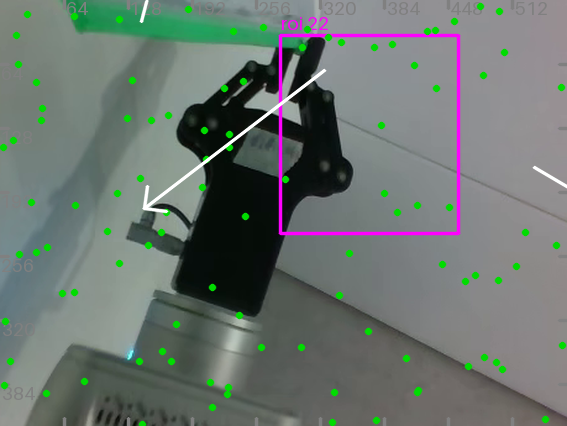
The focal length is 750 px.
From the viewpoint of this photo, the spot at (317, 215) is 102 cm away.
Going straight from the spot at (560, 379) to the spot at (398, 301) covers 23 cm.
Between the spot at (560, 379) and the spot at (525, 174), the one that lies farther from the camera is the spot at (560, 379).
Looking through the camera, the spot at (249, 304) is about 34 cm away.
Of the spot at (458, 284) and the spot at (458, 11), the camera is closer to the spot at (458, 11).
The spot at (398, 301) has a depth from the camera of 107 cm.
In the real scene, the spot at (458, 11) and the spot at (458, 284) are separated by 39 cm, point to point.
